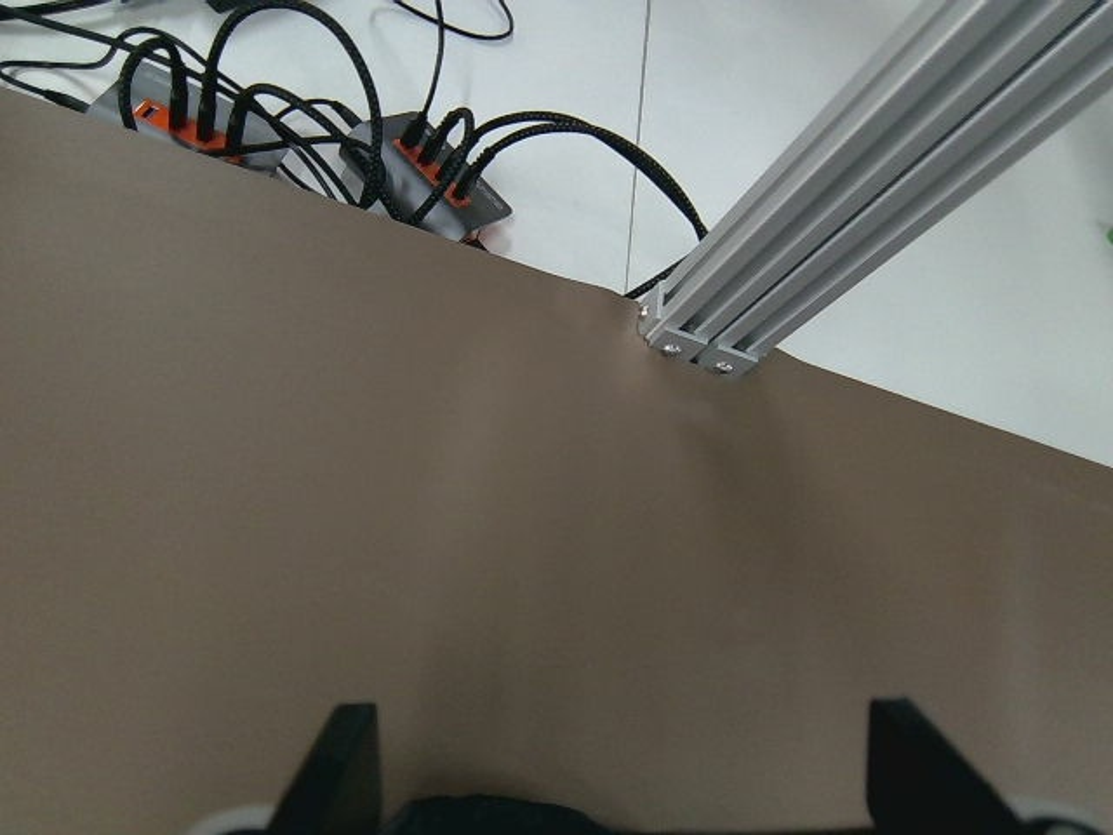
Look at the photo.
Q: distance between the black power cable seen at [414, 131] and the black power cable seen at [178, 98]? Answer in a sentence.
From the black power cable seen at [414, 131] to the black power cable seen at [178, 98] it is 0.134 m.
